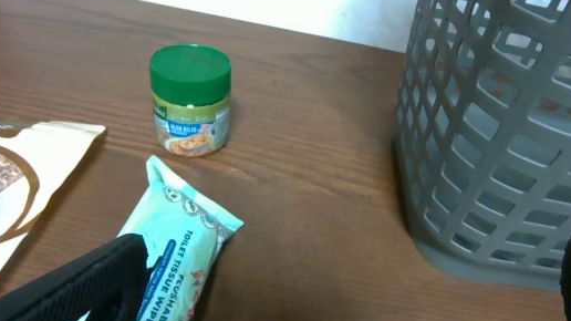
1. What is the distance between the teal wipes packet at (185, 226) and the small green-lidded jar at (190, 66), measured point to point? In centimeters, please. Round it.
Approximately 14 cm.
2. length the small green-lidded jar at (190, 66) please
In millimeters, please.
Approximately 100 mm.
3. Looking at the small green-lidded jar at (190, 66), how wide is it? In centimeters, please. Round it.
Approximately 6 cm.
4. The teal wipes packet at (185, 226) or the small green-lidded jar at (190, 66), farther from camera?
The small green-lidded jar.
